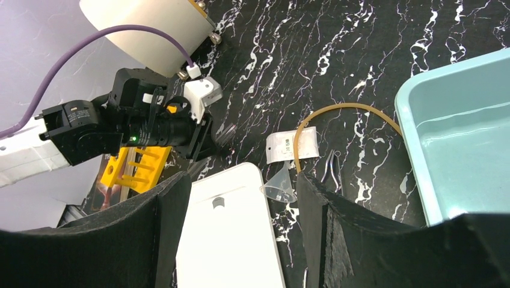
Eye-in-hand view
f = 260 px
Left/right direction to push the teal plastic bin at x=452, y=101 to the funnel: left.
The funnel is the target; the vertical direction the teal plastic bin at x=452, y=101 needs to travel in the image is down.
the depth move for the funnel to reach the teal plastic bin at x=452, y=101, relative to the camera, is closer
